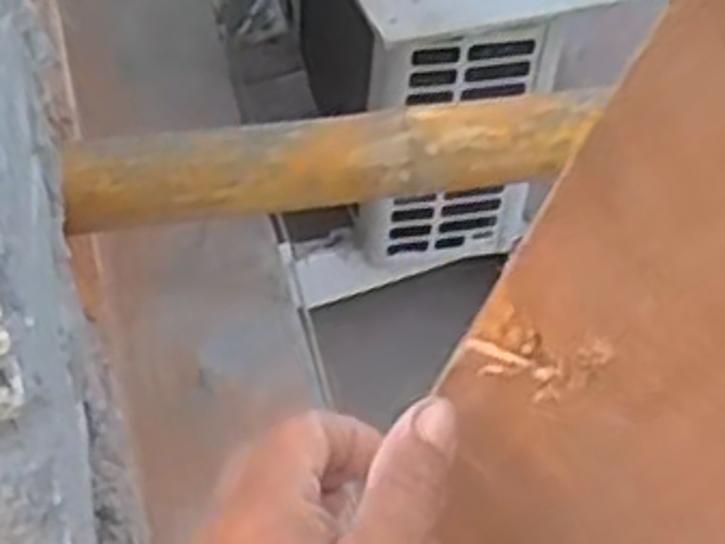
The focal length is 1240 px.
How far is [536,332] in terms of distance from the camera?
0.44m

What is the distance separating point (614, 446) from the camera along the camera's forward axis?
469 millimetres

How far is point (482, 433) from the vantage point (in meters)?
0.49

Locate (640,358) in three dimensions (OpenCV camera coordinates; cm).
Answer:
(9.7, 3.0, 42.7)

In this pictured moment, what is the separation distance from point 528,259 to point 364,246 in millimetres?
1528

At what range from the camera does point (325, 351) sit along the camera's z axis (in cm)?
210.5

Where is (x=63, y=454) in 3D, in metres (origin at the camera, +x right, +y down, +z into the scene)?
(-0.152, 0.094, 0.633)

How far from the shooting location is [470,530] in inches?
21.47

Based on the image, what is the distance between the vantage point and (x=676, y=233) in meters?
0.38

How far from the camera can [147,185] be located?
0.90 m

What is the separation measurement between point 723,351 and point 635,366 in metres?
0.04

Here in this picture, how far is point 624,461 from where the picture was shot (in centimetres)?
47.4

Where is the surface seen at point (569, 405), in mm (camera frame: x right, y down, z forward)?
(78, 50, 460)

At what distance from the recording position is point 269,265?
5.910 feet
